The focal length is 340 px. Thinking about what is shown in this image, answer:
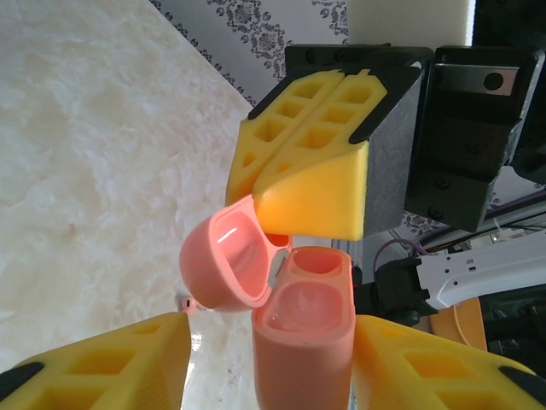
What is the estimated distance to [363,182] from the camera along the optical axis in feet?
0.330

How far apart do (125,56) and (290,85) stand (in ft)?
1.284

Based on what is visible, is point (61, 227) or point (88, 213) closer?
point (61, 227)

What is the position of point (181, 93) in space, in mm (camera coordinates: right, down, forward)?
(-125, -165, 485)

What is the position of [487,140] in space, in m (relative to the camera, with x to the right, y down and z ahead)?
(0.081, -0.025, 0.122)

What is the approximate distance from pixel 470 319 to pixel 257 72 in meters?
0.756

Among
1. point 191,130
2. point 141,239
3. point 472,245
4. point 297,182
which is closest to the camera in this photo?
point 297,182

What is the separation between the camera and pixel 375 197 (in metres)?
0.111

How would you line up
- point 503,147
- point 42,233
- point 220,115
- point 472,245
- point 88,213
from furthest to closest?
point 472,245 > point 220,115 > point 88,213 > point 42,233 > point 503,147

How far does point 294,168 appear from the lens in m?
0.098

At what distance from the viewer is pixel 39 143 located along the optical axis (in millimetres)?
315

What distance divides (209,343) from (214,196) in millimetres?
185

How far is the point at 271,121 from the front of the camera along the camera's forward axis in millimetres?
121

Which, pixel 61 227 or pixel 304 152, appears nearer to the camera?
pixel 304 152

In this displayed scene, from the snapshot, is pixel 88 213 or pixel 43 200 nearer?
pixel 43 200

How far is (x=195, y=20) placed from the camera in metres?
0.587

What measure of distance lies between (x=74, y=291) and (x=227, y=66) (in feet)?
1.624

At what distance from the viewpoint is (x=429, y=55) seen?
11.9 centimetres

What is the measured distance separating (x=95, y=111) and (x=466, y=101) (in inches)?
14.52

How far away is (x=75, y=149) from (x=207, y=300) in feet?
1.076

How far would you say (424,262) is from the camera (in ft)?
1.533

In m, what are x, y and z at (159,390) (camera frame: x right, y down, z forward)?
(-0.023, 0.039, 0.070)

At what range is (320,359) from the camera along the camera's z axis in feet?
0.241
